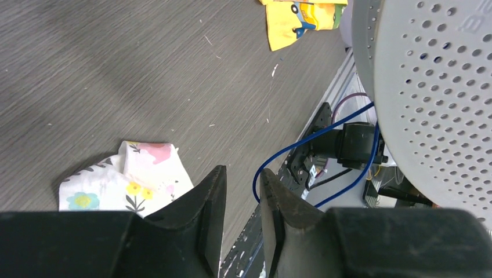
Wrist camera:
### Measuring x from the photo's centre, increasing to the left, is the pale grey two-disc spool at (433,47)'s horizontal error negative or positive?
A) positive B) negative
B

### If someone looks at this photo as it is, which side, right or left, should they search for the pale grey two-disc spool?
A) right B) left
A

